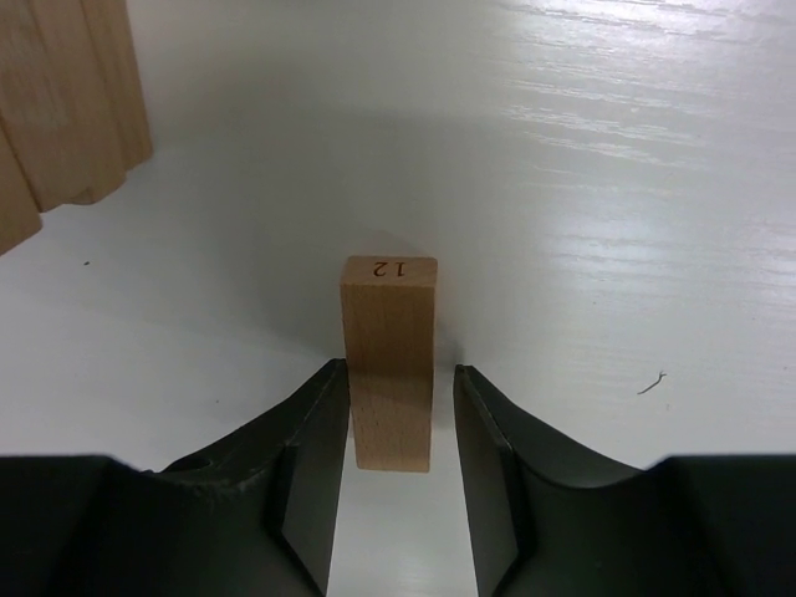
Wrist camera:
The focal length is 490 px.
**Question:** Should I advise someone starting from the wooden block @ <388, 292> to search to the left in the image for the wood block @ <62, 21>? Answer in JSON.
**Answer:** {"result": "yes"}

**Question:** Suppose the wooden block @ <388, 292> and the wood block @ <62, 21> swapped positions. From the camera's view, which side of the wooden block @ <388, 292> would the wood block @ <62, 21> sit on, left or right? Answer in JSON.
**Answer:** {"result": "right"}

